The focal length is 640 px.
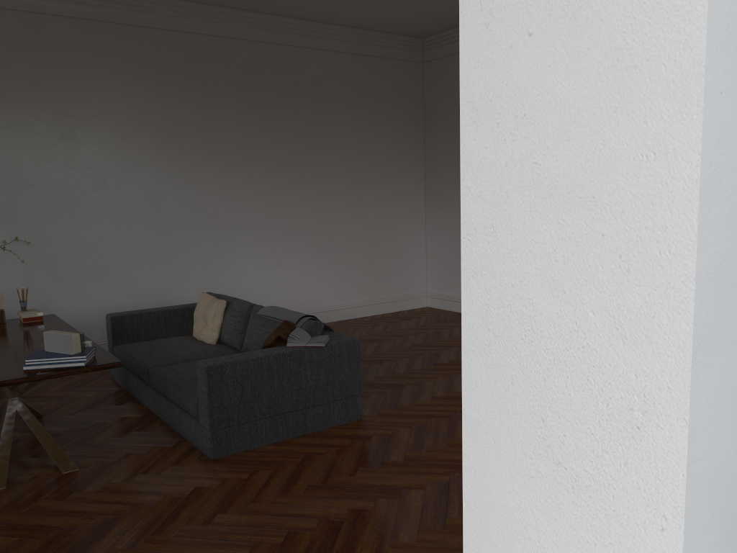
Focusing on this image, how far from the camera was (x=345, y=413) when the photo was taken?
16.0 feet

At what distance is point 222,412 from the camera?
427 cm

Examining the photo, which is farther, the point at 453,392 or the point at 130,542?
the point at 453,392

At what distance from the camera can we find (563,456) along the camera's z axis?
709 mm

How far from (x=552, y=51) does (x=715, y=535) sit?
3.64 ft

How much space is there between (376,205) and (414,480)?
5841mm

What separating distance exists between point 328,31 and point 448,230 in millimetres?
3205

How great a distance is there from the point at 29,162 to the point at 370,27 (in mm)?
4692

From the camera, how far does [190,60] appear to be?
293 inches

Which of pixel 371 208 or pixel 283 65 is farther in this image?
pixel 371 208

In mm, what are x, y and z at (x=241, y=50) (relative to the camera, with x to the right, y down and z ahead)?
(-1548, -2928, 7777)

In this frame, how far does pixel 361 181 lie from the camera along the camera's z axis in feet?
29.5

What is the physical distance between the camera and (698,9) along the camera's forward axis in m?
0.54

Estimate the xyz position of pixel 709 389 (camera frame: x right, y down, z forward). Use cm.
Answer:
(65, 19, 123)

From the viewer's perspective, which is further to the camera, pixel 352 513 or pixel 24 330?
pixel 24 330

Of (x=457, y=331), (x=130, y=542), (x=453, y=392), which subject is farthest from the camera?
(x=457, y=331)

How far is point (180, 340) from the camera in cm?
620

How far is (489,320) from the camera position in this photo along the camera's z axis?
78cm

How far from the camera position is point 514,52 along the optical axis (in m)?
0.70

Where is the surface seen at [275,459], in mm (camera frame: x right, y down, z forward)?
(-619, 1123, 4236)

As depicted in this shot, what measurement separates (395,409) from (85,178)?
14.1 feet

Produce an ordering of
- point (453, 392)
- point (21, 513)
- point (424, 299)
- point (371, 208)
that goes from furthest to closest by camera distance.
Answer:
point (424, 299) > point (371, 208) > point (453, 392) > point (21, 513)

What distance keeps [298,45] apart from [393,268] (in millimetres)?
3364
